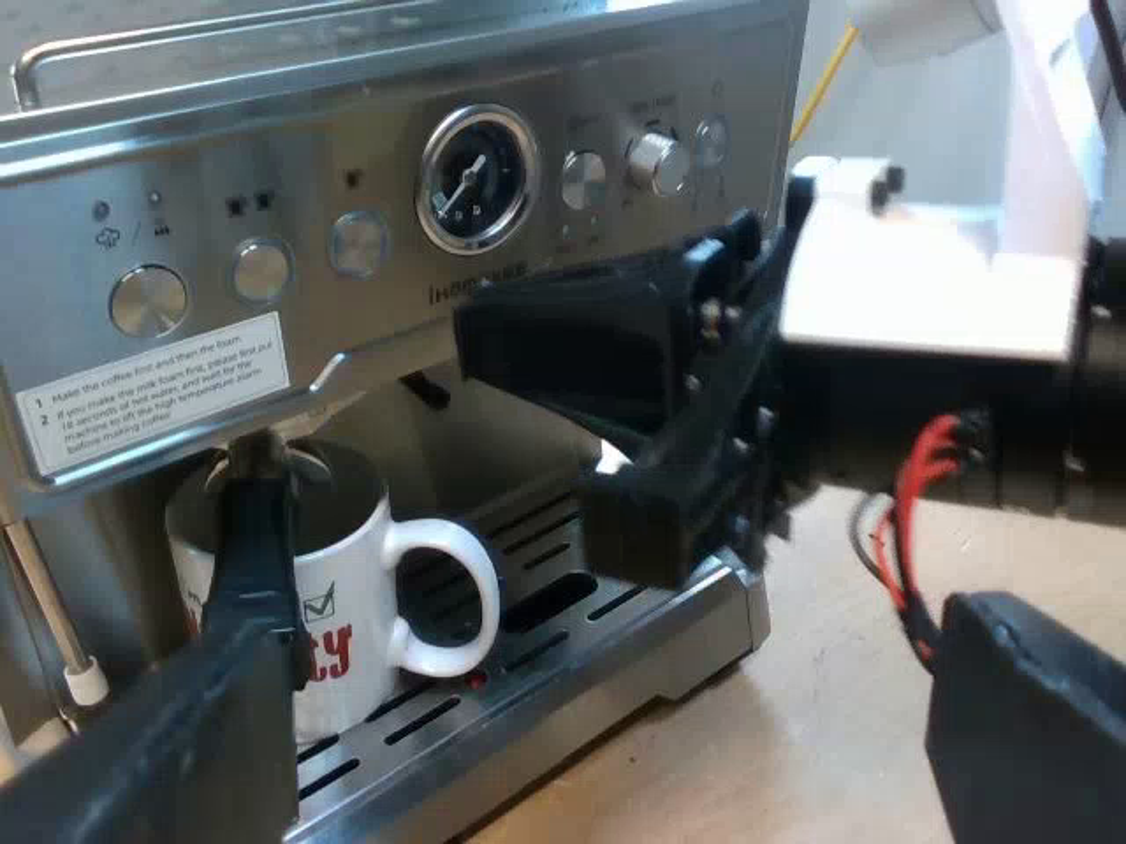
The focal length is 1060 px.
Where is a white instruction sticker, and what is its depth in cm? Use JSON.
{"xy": [88, 414], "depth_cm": 27.0}
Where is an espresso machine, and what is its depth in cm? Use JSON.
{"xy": [243, 247], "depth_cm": 27.8}
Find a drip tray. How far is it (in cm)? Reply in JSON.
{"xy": [588, 646], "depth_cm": 47.3}
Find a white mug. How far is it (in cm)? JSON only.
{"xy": [349, 545], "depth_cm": 38.5}
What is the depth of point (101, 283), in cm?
25.7
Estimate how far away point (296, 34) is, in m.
0.282
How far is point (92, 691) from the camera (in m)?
0.403
